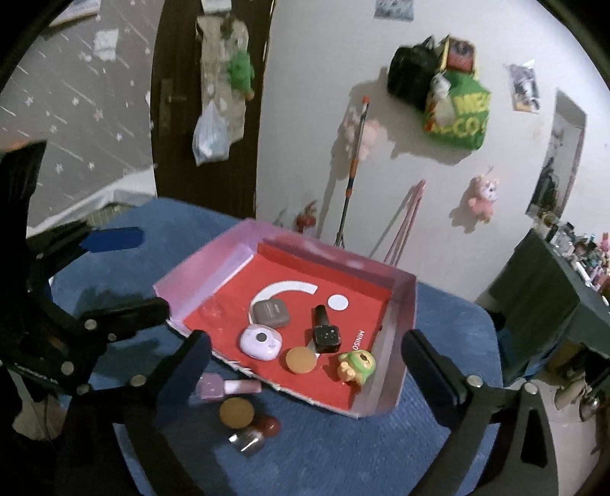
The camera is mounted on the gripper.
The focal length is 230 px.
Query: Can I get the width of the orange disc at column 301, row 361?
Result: about 3.9 centimeters
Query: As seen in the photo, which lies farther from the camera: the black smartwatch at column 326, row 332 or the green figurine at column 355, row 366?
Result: the black smartwatch
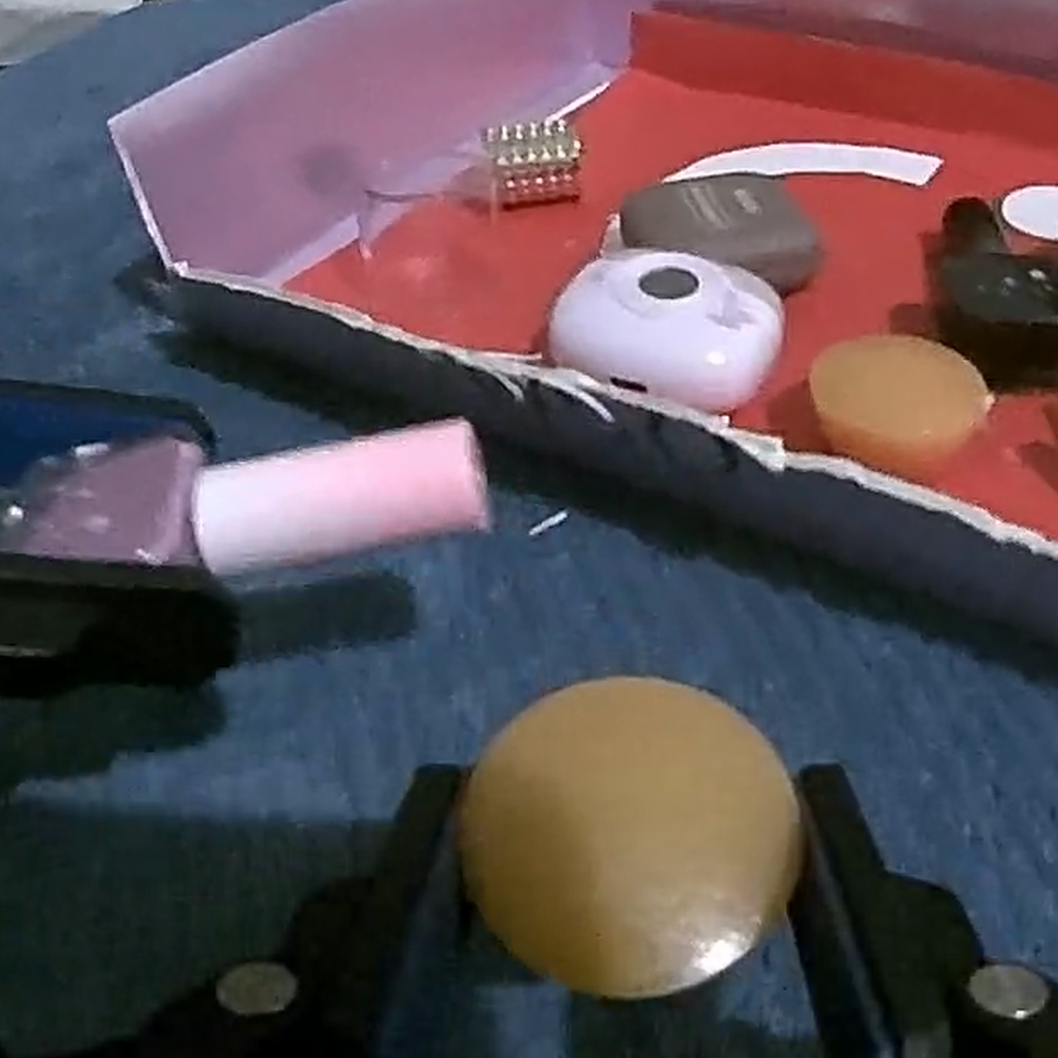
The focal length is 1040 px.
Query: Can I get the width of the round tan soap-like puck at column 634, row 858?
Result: about 3.7 centimeters
